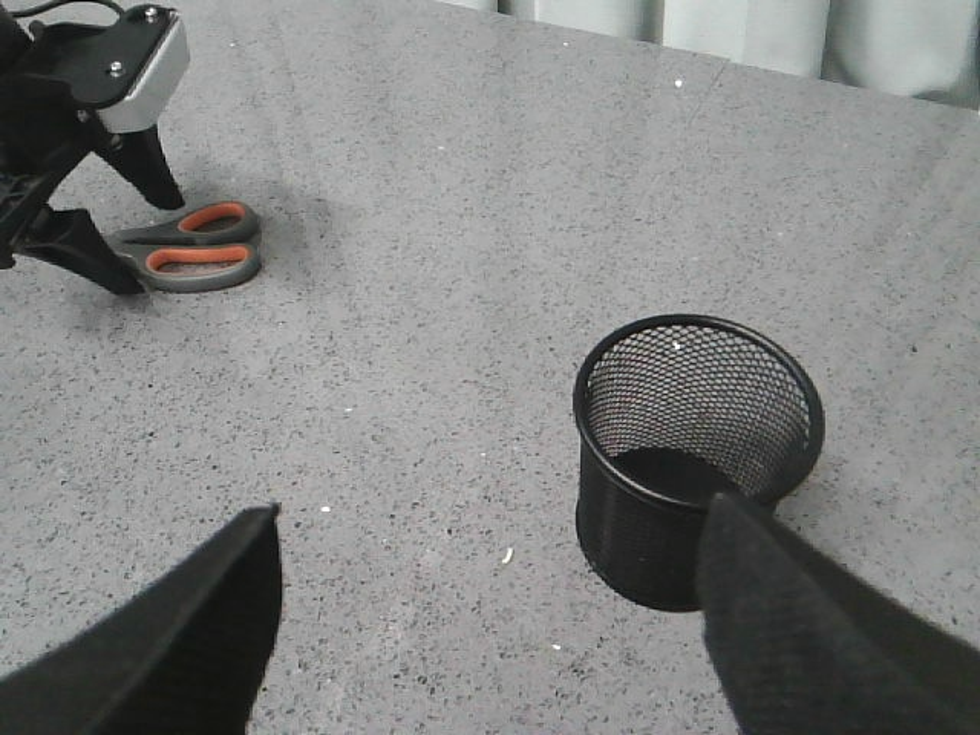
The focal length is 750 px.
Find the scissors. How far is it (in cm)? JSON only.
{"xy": [212, 236], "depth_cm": 47.6}
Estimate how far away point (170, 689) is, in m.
0.077
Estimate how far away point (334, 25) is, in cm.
68.6
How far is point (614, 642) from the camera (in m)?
0.311
